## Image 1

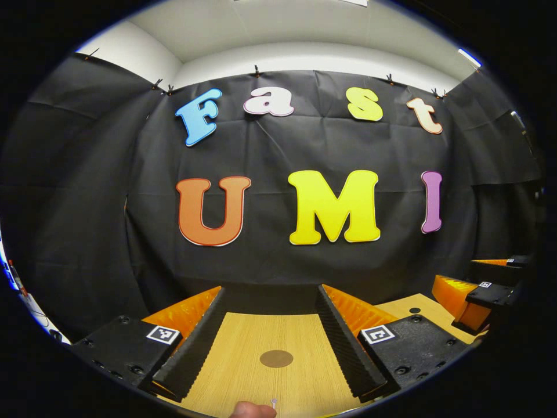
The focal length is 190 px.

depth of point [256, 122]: 60 cm
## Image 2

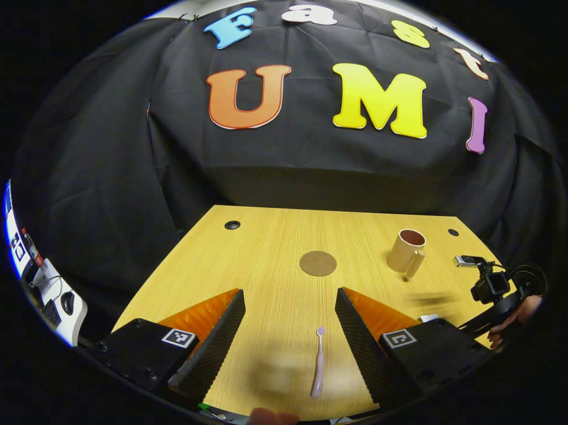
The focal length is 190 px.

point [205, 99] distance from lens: 48 cm
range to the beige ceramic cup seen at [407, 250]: 31 cm
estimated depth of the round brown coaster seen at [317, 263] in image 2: 39 cm
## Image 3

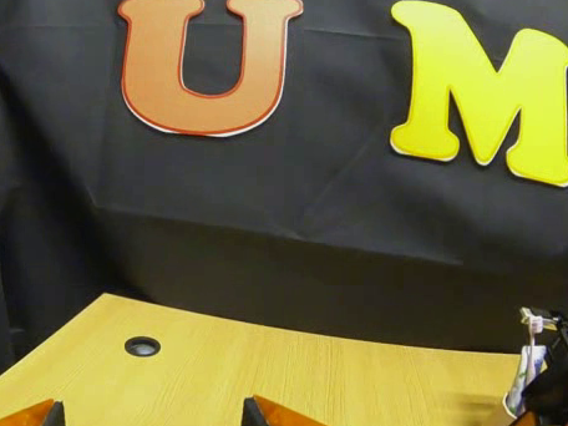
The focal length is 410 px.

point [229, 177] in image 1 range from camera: 59 cm
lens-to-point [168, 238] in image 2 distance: 72 cm
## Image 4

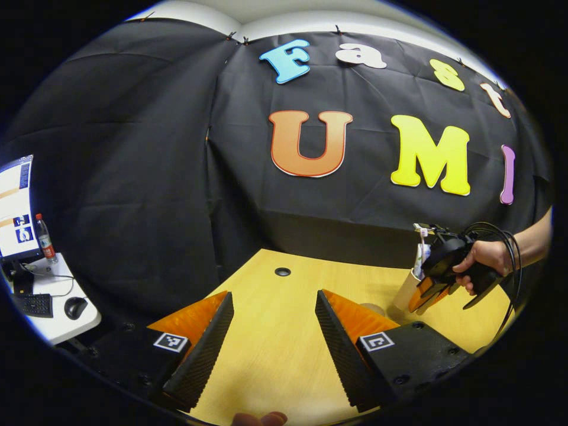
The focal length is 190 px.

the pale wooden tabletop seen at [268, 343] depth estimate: 31 cm
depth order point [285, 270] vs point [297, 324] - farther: point [285, 270]
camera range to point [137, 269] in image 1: 56 cm
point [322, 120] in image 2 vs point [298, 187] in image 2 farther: point [298, 187] in image 2
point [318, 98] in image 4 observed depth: 60 cm
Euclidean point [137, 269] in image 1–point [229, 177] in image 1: 59 cm
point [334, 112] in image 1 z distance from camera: 60 cm
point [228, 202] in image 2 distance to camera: 67 cm
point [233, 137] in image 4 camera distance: 67 cm
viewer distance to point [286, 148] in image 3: 61 cm
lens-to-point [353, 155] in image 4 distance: 60 cm
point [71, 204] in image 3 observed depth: 63 cm
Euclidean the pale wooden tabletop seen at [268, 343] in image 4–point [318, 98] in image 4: 89 cm
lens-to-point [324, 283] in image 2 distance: 34 cm
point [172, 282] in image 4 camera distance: 66 cm
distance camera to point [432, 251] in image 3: 62 cm
